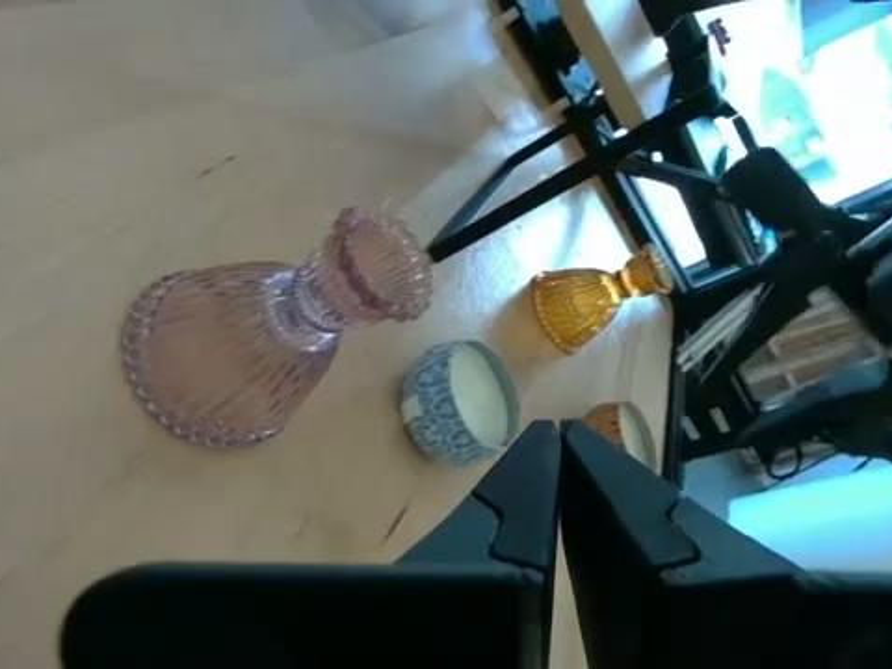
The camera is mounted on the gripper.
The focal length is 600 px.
[request] Along the tool's pointing axis, how far past the tip is the blue-patterned candle holder at pixel x=461, y=409?
[reply] Roughly 15.4cm
[request] how far is the blue-patterned candle holder at pixel x=461, y=409 off the gripper centerline, left or right?
[reply] Left by 2.7cm
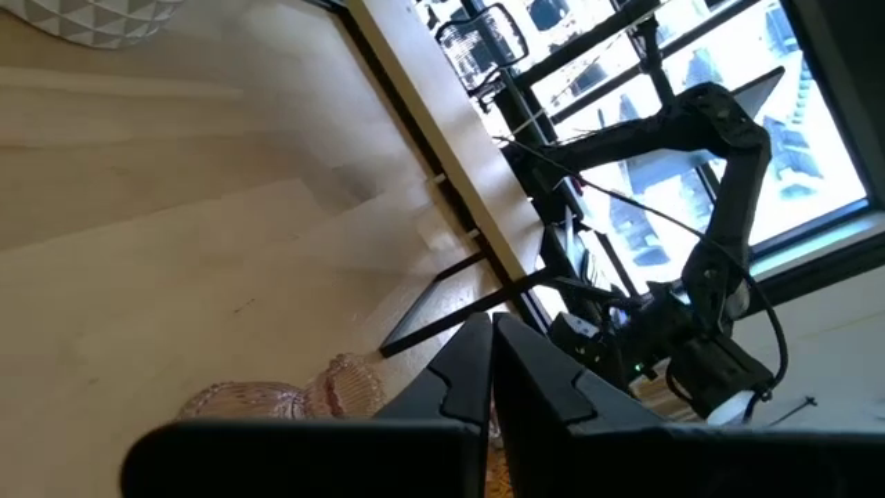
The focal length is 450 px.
[request] Along the tool's pointing axis, how far past the tip is the white triangle-patterned pot at pixel x=97, y=22?
[reply] Roughly 19.4cm
[request] how far is the white triangle-patterned pot at pixel x=97, y=22 off the gripper centerline, left or right?
[reply] Left by 21.6cm
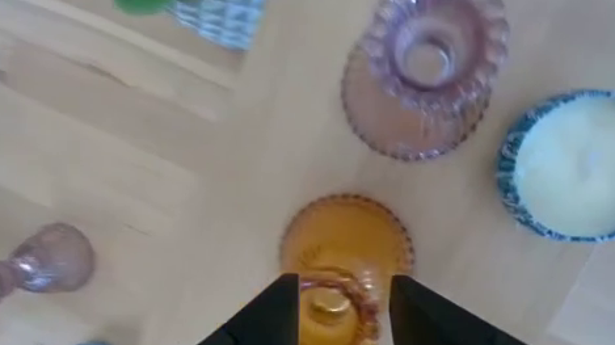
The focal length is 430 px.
[request] Along the tool's pointing axis, how far past the tip is the amber candle stick holder at pixel x=346, y=244?
[reply] Roughly 9.4cm
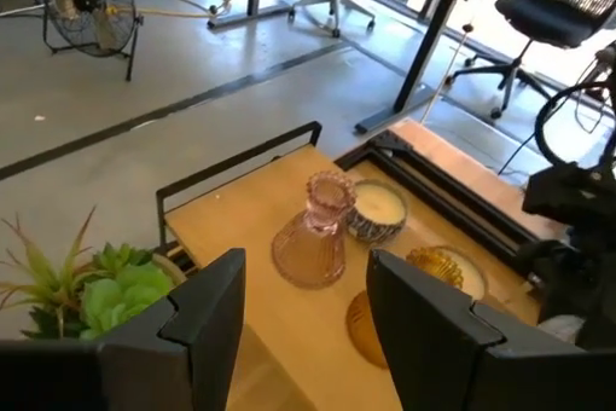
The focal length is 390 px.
[request] Along the tool's pointing axis, how far past the tip is the green succulent at pixel x=116, y=297?
[reply] Roughly 15.5cm
